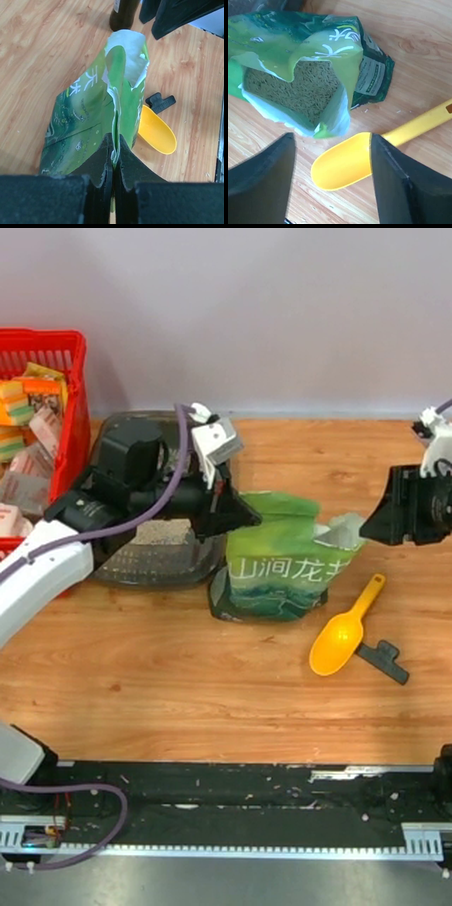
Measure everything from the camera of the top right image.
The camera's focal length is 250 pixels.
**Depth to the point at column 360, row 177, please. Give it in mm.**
347 mm

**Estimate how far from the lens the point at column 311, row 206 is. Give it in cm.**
43.3 cm

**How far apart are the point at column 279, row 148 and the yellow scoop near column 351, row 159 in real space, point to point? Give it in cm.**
25.4 cm

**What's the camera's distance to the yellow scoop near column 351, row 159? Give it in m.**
0.357 m

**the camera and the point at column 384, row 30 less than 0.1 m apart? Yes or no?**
No

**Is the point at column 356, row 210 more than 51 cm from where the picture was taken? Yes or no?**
No

